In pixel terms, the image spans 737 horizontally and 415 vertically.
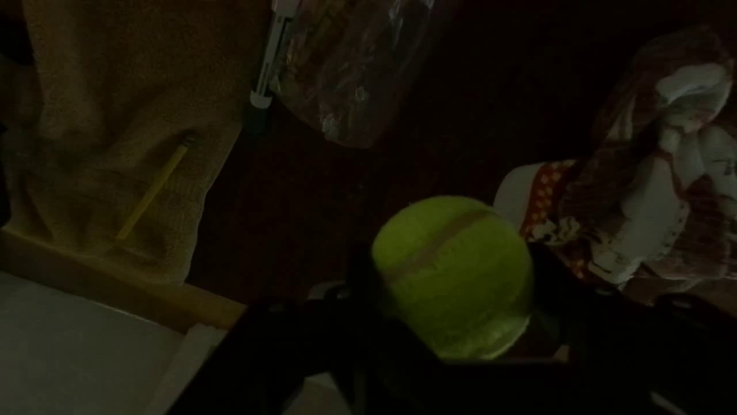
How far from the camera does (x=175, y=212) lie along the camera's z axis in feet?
1.370

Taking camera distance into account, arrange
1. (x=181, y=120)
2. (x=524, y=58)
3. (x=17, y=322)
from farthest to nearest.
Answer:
1. (x=17, y=322)
2. (x=181, y=120)
3. (x=524, y=58)

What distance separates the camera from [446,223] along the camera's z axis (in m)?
0.144

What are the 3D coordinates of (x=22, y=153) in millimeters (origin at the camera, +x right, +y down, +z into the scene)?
(-317, -53, 384)

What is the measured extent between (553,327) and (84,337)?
78.22 inches

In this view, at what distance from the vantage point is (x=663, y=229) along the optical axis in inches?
10.37

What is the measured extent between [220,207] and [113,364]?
1610 millimetres

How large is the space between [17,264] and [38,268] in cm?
7.9

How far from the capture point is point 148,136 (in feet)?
1.187

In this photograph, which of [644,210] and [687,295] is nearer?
[687,295]

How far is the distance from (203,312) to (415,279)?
1838 millimetres

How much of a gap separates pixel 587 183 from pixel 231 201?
31.0 cm

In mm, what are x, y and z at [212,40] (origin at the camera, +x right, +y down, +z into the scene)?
(-117, -126, 312)

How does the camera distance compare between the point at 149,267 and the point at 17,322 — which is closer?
the point at 149,267

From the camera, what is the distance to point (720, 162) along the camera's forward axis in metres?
0.278

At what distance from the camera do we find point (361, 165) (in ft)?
1.226

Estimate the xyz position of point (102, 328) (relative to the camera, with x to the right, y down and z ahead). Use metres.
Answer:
(-1.090, 0.479, 1.717)

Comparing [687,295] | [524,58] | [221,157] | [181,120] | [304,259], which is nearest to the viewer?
[687,295]

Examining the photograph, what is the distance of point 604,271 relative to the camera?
11.76 inches

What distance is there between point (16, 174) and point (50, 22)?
0.579ft

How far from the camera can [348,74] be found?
290mm

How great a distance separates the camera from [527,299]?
0.140m

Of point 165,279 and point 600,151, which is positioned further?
point 165,279
